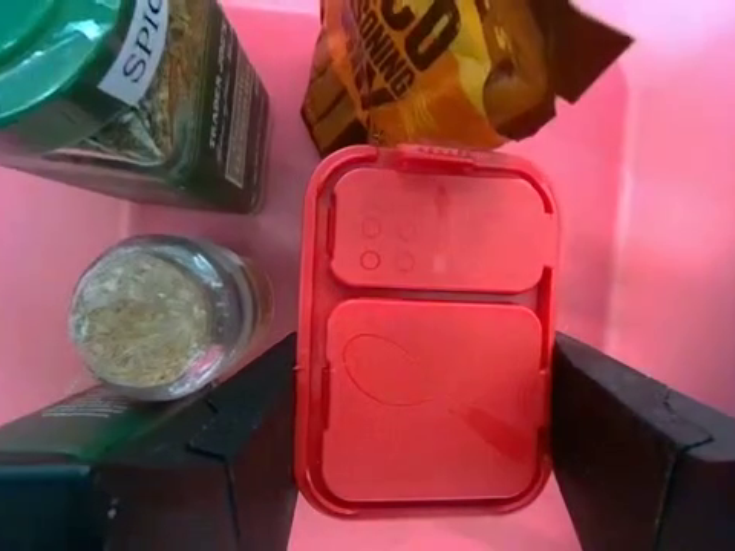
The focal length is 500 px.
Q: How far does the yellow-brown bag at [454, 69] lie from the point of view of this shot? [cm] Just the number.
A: 9.5
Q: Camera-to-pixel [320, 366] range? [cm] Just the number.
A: 8.7
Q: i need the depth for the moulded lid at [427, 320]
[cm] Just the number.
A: 8.4
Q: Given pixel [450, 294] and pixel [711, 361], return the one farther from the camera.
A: pixel [711, 361]
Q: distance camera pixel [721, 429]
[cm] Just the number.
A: 6.4
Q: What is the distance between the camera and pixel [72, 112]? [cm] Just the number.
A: 7.0
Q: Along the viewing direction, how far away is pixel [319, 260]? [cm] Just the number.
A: 8.7
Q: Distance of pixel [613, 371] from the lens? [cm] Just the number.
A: 8.5
